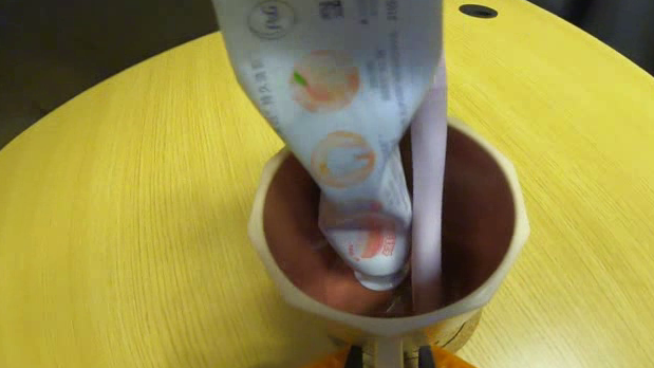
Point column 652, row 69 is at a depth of 17.5 in.
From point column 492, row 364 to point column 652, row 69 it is 31.6 in.
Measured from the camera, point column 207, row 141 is 10.8 in away.
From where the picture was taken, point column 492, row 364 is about 5.4 in away.
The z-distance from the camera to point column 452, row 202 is 4.7 in.
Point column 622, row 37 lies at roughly 17.6 in from the camera.
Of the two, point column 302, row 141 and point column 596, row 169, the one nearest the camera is point column 302, row 141.
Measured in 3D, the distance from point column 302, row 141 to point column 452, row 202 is 2.7 in.
